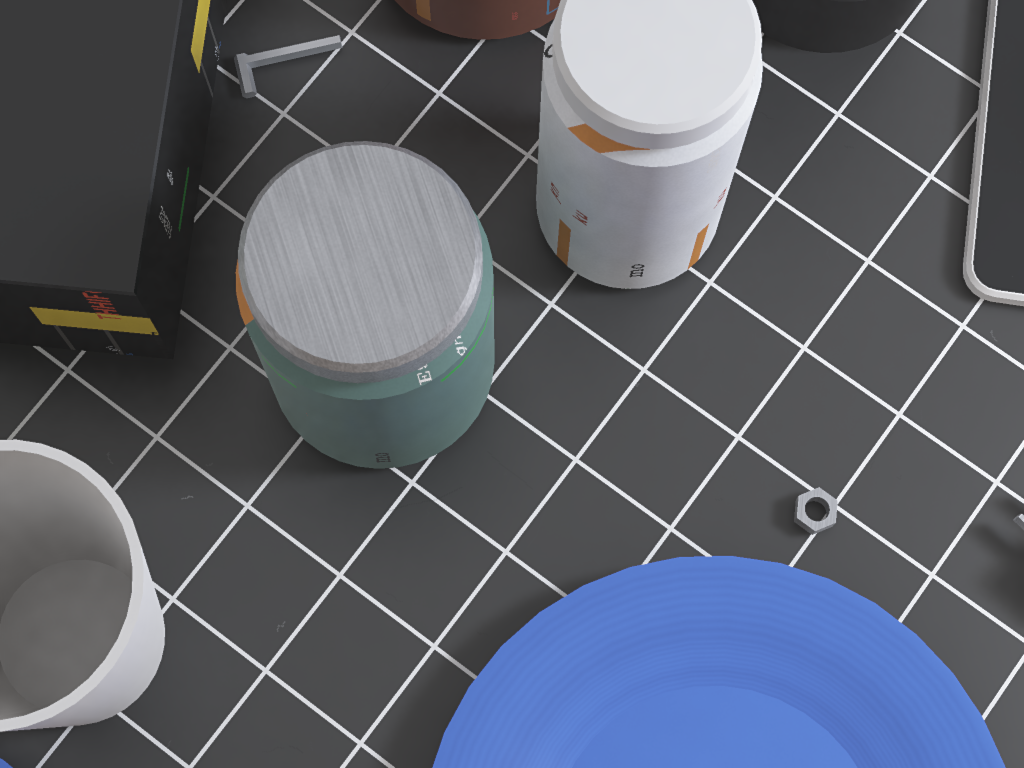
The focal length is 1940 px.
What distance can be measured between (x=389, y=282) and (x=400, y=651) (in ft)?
0.47

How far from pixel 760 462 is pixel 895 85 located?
0.478 ft

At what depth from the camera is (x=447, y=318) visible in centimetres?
54.1

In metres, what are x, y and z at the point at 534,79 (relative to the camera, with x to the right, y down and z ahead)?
(0.008, -0.107, 0.684)

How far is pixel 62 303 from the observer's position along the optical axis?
604 mm

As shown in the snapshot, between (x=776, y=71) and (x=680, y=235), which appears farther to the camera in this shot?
(x=776, y=71)

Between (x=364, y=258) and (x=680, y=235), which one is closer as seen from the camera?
(x=364, y=258)

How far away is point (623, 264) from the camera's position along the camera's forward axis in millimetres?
633

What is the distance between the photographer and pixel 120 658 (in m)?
0.53

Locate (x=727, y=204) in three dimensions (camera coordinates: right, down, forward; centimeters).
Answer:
(7.4, -6.2, 67.1)

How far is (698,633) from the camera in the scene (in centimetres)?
62.1

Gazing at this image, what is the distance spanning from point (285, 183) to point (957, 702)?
0.27m

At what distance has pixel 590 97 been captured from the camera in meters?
0.53

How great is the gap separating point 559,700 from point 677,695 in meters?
0.04

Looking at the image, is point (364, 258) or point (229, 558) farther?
point (229, 558)

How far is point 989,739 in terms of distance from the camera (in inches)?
23.95

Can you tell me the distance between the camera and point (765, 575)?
622mm
